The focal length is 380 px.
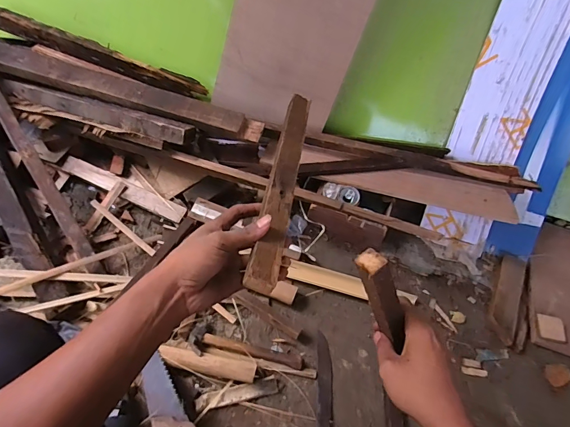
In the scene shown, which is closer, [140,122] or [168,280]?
[168,280]

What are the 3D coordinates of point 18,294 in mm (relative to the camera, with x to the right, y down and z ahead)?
(-589, 178, 828)

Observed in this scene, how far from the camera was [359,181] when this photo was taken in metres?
0.949

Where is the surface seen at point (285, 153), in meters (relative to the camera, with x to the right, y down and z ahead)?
(0.000, -0.081, 0.505)

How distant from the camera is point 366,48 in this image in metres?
0.992

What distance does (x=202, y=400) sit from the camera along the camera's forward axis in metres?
0.791

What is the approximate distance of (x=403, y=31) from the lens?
0.970 m

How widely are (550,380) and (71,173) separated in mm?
1303

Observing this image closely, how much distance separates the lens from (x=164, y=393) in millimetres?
729

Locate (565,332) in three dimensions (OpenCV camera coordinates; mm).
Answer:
(664, 281, 913)

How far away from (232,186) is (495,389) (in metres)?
0.778

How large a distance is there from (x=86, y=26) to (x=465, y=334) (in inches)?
54.57

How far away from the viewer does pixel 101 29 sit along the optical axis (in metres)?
1.140

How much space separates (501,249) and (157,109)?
0.980m

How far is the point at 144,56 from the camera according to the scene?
3.761ft

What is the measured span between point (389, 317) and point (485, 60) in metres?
0.836

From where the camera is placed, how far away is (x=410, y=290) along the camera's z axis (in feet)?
3.127

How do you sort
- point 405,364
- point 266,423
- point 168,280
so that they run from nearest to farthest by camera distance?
point 168,280
point 405,364
point 266,423

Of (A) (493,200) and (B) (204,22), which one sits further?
(B) (204,22)

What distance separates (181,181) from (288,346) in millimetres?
514

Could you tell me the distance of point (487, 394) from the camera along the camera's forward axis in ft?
2.823

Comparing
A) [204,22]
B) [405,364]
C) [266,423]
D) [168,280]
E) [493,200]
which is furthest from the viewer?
[204,22]

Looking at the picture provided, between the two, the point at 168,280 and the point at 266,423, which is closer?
the point at 168,280
